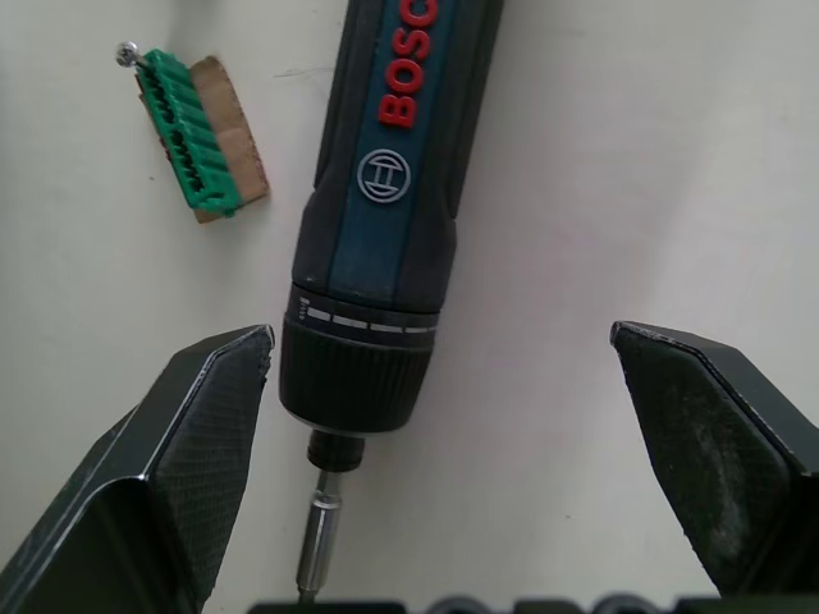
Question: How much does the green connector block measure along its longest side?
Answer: 0.048 meters

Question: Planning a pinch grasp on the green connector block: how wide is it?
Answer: 0.015 meters

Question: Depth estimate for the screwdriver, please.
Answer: 0.113 meters

